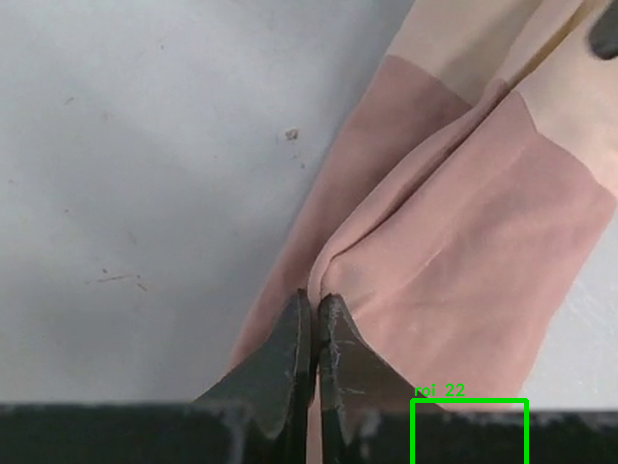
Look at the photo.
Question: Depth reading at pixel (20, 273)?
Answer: 166 millimetres

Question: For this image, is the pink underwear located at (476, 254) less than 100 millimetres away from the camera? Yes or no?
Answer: no

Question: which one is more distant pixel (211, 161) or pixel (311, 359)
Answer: pixel (211, 161)

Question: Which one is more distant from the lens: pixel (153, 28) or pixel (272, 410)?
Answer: pixel (153, 28)

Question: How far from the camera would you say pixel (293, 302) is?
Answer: 137 millimetres

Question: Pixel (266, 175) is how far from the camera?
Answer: 177 millimetres

